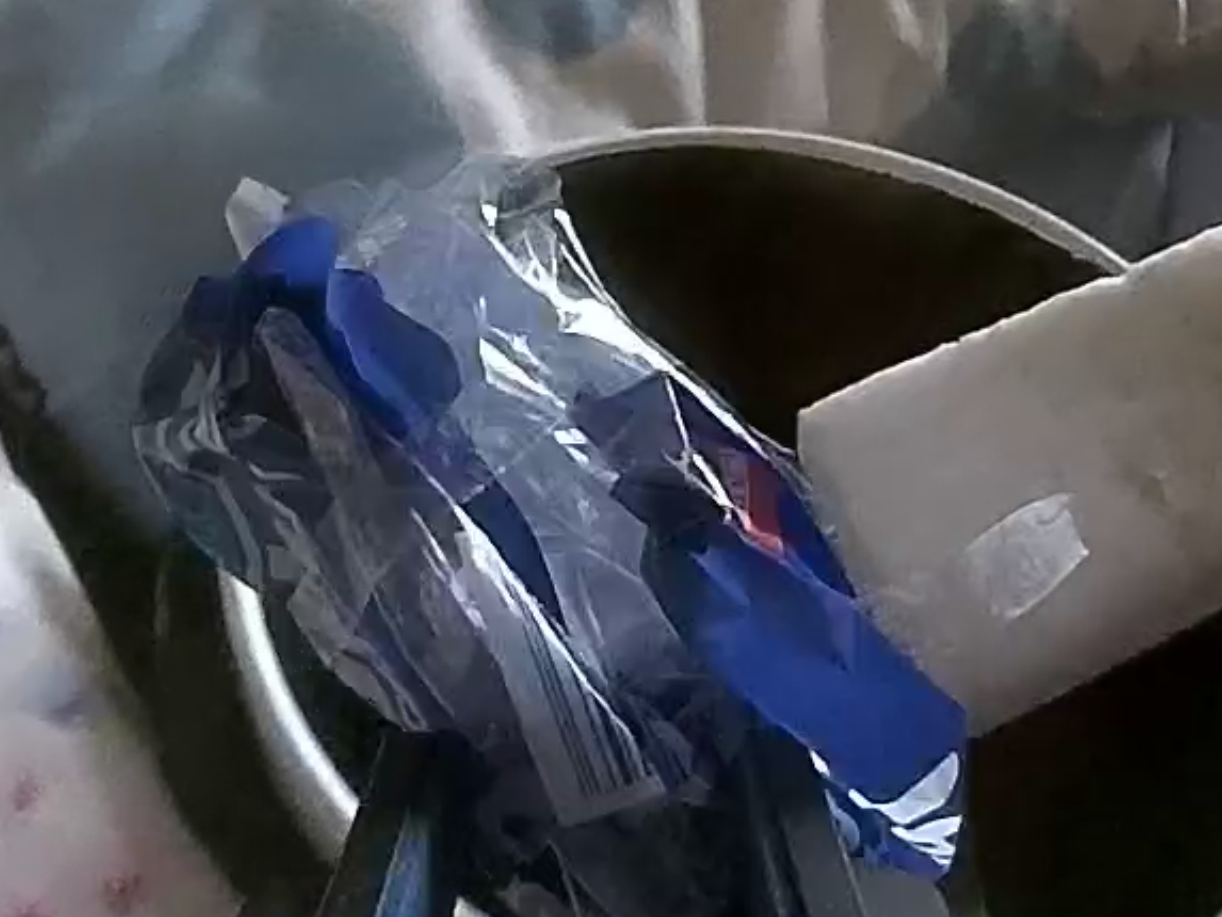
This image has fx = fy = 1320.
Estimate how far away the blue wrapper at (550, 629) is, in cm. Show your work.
True span ≈ 4.1 cm
Opposite edges: (428, 730), (771, 448)
Span in pixels = √((771 - 428)² + (730 - 448)²) = 444 px
Distance from the camera = focal length × true span / span in pixels = 1320 × 4.1 / 444 = 12.2 cm
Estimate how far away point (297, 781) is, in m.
0.177
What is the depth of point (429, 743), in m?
0.109
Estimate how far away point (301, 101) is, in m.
0.313
